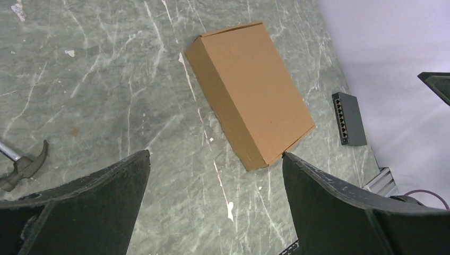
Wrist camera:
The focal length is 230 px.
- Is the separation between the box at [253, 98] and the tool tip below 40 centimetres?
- yes
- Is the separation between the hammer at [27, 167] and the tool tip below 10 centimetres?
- no
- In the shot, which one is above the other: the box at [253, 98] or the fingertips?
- the box at [253, 98]
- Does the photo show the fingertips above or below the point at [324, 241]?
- above
